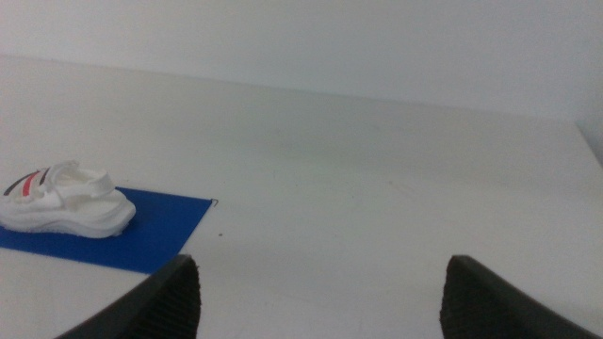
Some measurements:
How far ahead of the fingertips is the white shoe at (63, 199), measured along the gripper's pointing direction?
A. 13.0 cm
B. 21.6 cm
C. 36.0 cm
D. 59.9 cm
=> B.
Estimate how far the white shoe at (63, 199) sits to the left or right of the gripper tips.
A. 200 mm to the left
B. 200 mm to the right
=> A.
